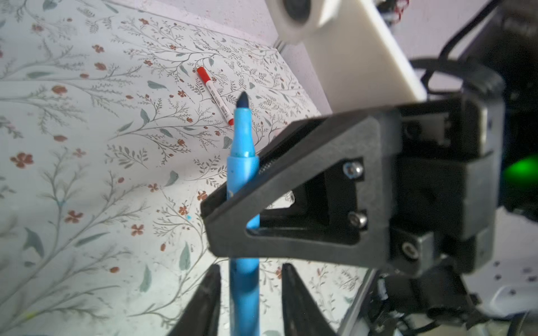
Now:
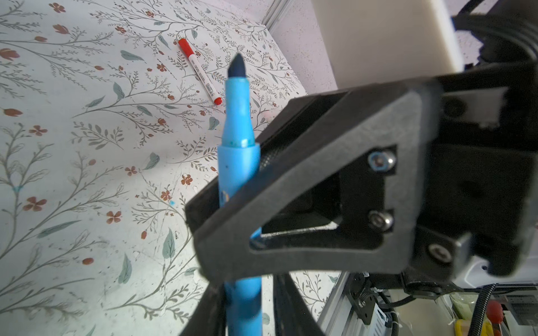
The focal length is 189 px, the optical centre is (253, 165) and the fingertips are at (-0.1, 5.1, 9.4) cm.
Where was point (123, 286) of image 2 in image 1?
[144, 295]
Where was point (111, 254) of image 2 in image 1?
[134, 264]
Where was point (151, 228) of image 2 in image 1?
[169, 241]
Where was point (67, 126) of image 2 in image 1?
[102, 148]
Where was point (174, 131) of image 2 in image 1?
[192, 150]
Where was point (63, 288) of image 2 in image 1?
[93, 294]
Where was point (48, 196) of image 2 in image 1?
[84, 210]
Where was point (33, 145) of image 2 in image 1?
[75, 165]
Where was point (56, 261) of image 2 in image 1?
[88, 269]
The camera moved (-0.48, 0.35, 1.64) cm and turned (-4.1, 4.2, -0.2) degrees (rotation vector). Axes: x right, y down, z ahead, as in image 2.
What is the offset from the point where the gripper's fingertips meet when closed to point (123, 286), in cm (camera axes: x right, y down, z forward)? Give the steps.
Match in image 1: (144, 295)
Lens distortion: small
Corrected for the turn = (144, 295) rotated by (4.1, -4.2, 0.2) degrees = (130, 281)
Shift in x = 130 − 123 = 7 px, too small to triangulate
Estimated depth ≈ 18.7 cm
Right of the camera ≈ -12.8 cm
Down from the camera ≈ 11.2 cm
From the fingertips = (right, down, depth) − fingertips = (-12.8, 11.2, 18.7) − (-0.1, 5.1, 9.4) = (-12.7, 6.1, 9.3) cm
If I closed now, would that point be between the fingertips? no
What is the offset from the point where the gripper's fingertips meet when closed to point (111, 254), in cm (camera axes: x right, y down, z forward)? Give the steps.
Match in image 1: (134, 264)
Lens distortion: small
Corrected for the turn = (134, 264) rotated by (4.1, -4.2, 0.2) degrees = (118, 251)
Shift in x = 118 − 111 = 7 px, too small to triangulate
Estimated depth ≈ 19.1 cm
Right of the camera ≈ -14.3 cm
Down from the camera ≈ 8.4 cm
From the fingertips = (right, down, depth) − fingertips = (-14.3, 8.4, 19.1) − (-0.1, 5.1, 9.4) = (-14.2, 3.3, 9.7) cm
If I closed now, would that point be between the fingertips? no
